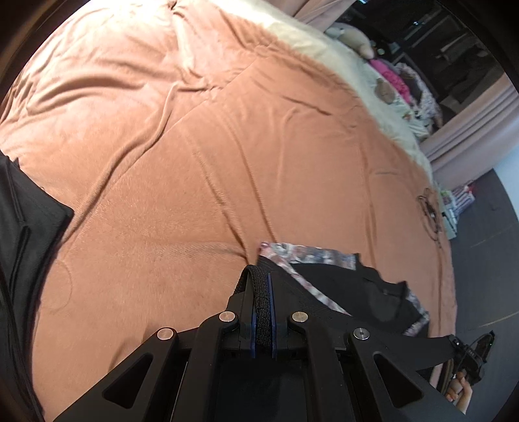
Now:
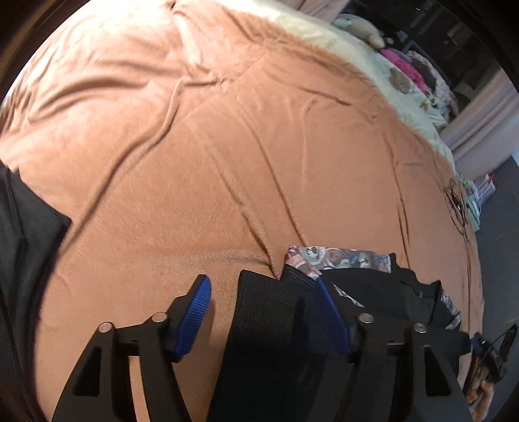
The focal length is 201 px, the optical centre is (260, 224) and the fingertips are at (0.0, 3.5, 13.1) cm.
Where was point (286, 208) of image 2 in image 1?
[261, 209]
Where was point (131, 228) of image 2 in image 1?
[129, 221]
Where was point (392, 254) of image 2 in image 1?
[357, 253]
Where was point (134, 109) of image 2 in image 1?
[130, 110]
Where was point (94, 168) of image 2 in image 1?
[94, 165]
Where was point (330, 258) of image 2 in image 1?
[297, 253]
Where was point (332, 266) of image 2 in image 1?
[298, 260]
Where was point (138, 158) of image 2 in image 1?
[135, 159]
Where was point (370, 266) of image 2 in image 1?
[335, 263]
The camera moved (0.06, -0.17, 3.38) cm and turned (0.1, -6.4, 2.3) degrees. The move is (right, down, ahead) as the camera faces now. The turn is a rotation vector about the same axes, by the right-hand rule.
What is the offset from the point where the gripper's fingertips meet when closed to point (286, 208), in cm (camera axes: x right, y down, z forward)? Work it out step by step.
Match in image 1: (261, 209)
Lens distortion: small
Corrected for the turn = (261, 209) rotated by (-0.1, 6.4, -2.3) degrees = (283, 209)
Shift in x = 283 - 286 = -3 px, too small to triangulate
Estimated depth: about 21.3 cm
Right of the camera = (x - centre x) * depth / focal length = (286 - 260) * 21.3 / 201 = 2.8 cm
Down from the camera = (y - centre y) * depth / focal length = (208 - 224) * 21.3 / 201 = -1.7 cm
From the fingertips = (right, down, depth) - fingertips = (2.8, -1.7, 21.3) - (0.0, 3.5, 13.1) = (2.8, -5.2, 8.2) cm
Between the fingers? no
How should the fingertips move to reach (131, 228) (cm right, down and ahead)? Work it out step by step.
Match in image 1: (129, 221)
Lens distortion: too large to triangulate
Estimated depth: about 14.4 cm
Right of the camera: about -10.8 cm
Down from the camera: about 0.4 cm
From the fingertips = (right, down, depth) - fingertips = (-10.8, 0.4, 14.4) - (0.0, 3.5, 13.1) = (-10.8, -3.1, 1.3) cm
Between the fingers? no
